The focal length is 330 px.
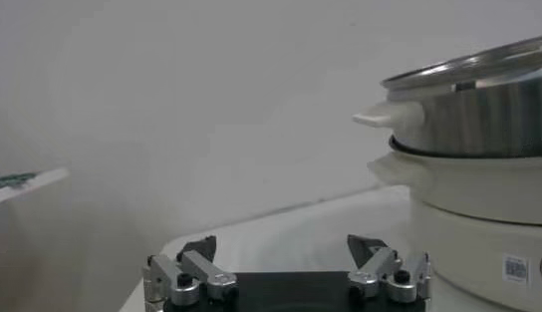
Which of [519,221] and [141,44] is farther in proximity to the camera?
[141,44]

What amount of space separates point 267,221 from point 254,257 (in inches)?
5.37

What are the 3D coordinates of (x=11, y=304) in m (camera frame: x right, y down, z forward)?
(-0.600, 0.342, 0.730)

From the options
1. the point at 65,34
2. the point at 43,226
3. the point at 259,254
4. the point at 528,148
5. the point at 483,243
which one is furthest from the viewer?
the point at 43,226

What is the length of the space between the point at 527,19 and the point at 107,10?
0.77 meters

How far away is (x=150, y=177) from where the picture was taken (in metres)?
0.67

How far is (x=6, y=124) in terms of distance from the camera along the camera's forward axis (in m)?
0.64

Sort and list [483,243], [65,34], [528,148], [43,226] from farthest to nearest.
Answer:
[43,226] > [65,34] > [483,243] > [528,148]

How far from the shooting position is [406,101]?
0.31m

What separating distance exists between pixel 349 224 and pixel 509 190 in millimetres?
315

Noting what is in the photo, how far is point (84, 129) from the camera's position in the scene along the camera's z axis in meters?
0.65

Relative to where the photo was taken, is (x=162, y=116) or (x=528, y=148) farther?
(x=162, y=116)

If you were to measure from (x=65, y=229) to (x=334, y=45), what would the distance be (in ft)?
2.22

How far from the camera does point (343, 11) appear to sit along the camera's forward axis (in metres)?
0.60

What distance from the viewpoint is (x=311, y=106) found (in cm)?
64.1

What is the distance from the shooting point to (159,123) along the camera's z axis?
64.6 centimetres

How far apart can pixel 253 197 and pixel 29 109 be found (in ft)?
1.57

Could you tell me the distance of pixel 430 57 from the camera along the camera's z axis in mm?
621

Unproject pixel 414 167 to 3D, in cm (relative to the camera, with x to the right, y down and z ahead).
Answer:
(13.8, 1.2, 31.5)

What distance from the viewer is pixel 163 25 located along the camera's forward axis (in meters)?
0.61

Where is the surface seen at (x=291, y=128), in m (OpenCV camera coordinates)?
(0.040, -0.055, 0.650)

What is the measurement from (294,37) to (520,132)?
452mm

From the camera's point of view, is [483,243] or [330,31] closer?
[483,243]
